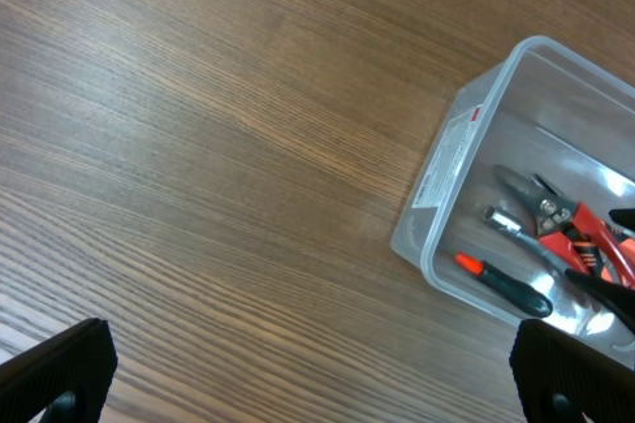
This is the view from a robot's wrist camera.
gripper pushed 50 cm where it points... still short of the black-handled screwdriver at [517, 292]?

no

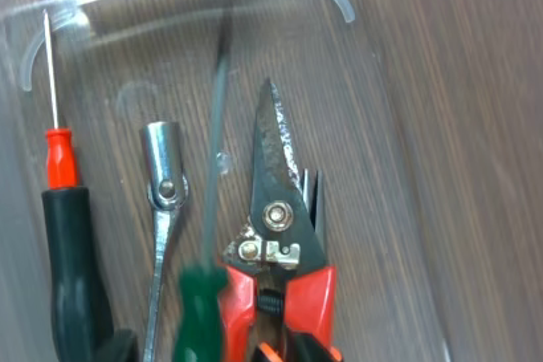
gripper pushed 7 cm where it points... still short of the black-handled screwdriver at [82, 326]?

no

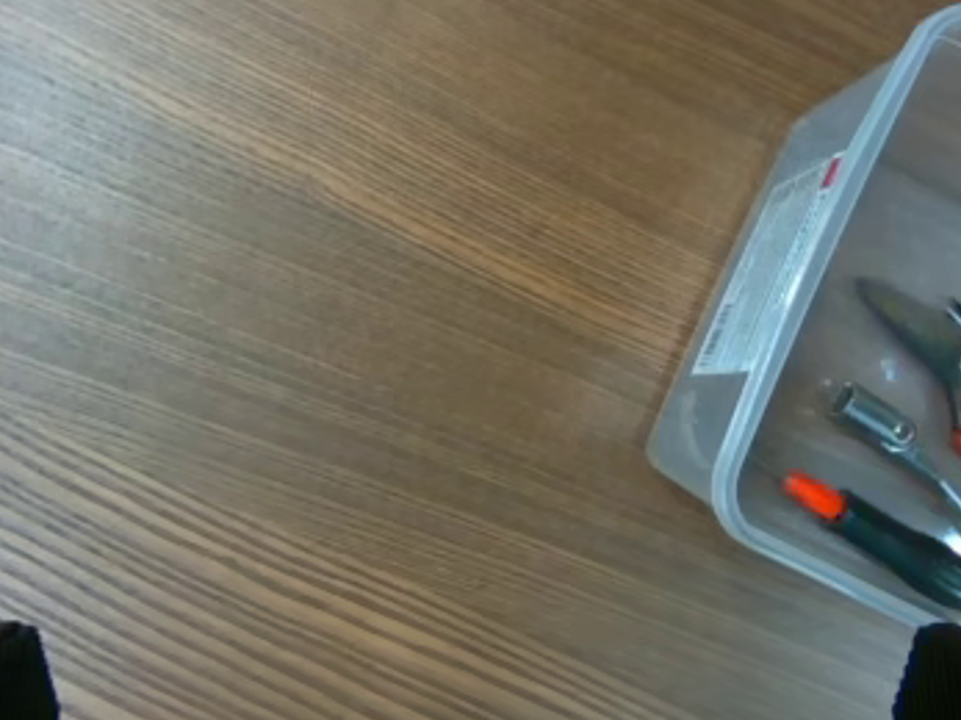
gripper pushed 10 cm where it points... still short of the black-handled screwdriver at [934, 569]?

yes

